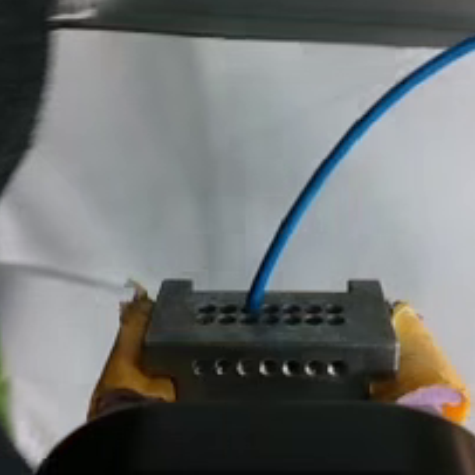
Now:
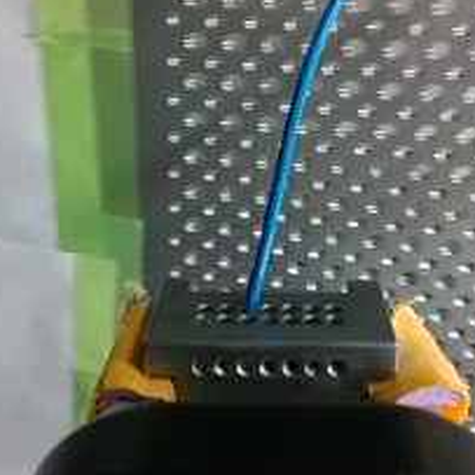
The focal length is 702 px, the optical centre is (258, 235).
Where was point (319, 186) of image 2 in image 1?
out of view
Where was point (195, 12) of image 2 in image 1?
out of view
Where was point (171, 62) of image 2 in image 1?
out of view
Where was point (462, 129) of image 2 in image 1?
out of view
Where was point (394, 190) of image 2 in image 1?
out of view
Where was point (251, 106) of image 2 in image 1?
out of view
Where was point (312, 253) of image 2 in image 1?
out of view
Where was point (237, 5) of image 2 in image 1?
out of view
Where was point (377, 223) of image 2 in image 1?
out of view
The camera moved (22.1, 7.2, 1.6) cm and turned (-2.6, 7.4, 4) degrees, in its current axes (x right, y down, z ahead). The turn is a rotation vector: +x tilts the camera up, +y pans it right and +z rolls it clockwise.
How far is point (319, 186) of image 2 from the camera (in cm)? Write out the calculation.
In image 1: out of view, so can't triangulate
Estimated depth ~ 37.4 cm
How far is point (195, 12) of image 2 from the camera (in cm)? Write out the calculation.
In image 1: out of view, so can't triangulate
Estimated depth ~ 35.0 cm
